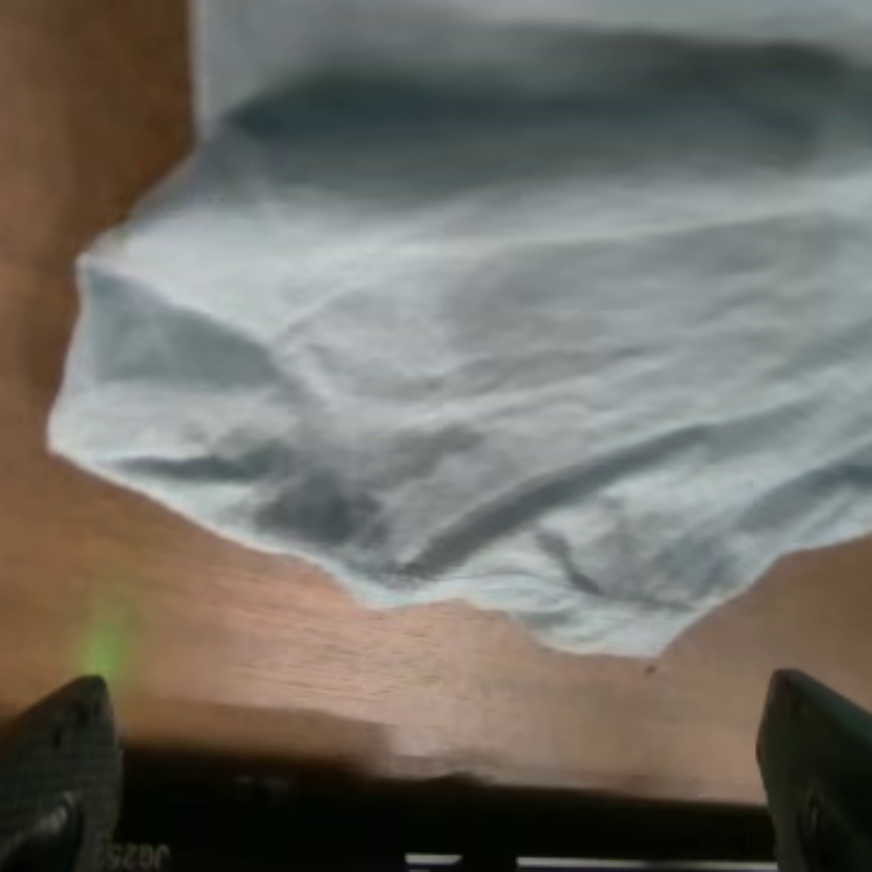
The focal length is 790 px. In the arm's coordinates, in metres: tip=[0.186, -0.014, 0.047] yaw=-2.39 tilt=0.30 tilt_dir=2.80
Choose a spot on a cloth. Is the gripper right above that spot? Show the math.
Cloth: at (614, 294)
Where the gripper would land: (393, 401)
Error right in the picture: about 0.038 m
Error up in the picture: about 0.018 m
Picture right, in the arm's axes = (cos(yaw), sin(yaw)) = (cos(-2.39), sin(-2.39)) = (-0.731, -0.683)
Picture up, in the arm's axes = (-sin(yaw), cos(yaw)) = (0.683, -0.731)
Move = error right * picture right + error up * picture up = 0.038 * (-0.731, -0.683) + 0.018 * (0.683, -0.731) = (-0.015, -0.039) m
Goal = tip + move = (0.186, -0.014) + (-0.015, -0.039) = (0.171, -0.053) m
Length of the move = sqrt((-0.015)^2 + (-0.039)^2) = 0.042 m
Lined up (within 0.02 m)? 0.042 >= 0.02, so no
